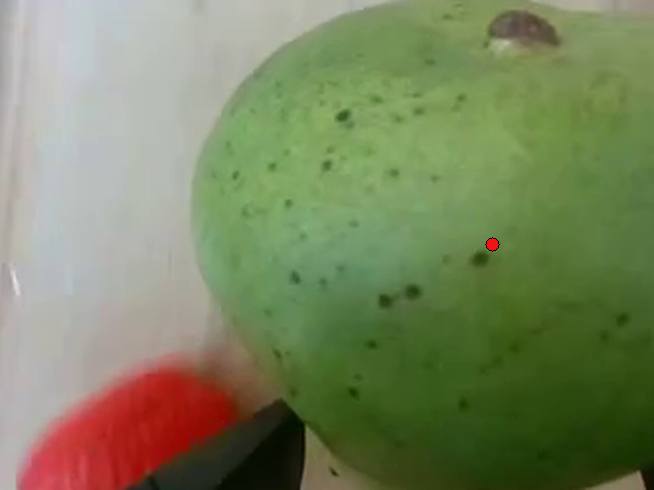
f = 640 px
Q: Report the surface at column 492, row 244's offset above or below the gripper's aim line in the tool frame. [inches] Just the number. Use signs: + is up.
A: 1.6
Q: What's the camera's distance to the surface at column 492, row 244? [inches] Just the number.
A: 2.4
